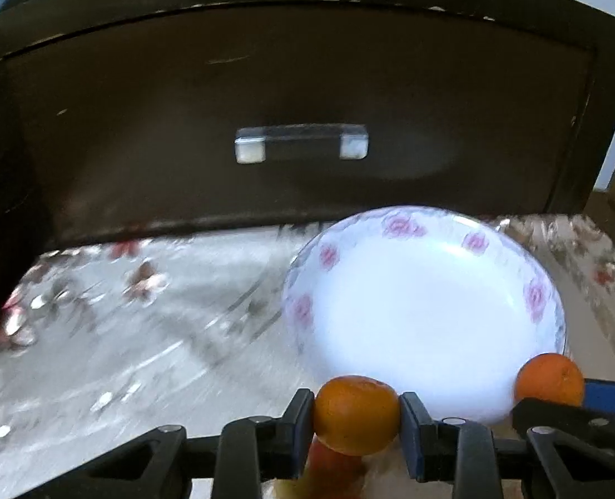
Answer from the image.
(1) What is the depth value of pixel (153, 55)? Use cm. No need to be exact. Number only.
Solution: 24
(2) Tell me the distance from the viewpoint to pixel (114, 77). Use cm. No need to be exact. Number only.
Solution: 25
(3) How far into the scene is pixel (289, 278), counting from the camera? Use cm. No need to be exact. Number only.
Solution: 26
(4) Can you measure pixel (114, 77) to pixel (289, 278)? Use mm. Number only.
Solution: 188
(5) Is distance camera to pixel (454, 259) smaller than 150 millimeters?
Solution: no
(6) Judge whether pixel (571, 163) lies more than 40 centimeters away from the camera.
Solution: no
